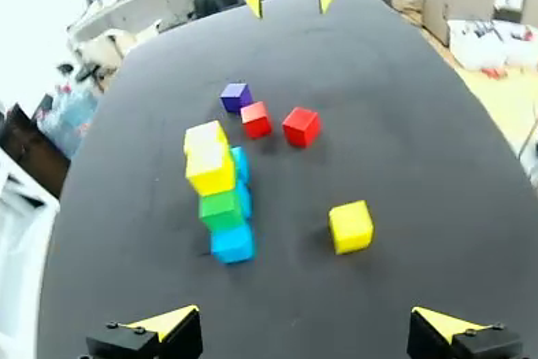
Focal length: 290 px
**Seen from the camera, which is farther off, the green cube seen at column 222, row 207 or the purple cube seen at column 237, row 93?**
the purple cube

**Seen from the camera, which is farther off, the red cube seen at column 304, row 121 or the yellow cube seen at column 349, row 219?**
the red cube

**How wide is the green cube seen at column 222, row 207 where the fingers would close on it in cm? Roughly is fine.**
roughly 4 centimetres

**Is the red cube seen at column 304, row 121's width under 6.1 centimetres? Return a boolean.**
true

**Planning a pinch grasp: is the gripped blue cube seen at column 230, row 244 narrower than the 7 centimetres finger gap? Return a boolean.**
true

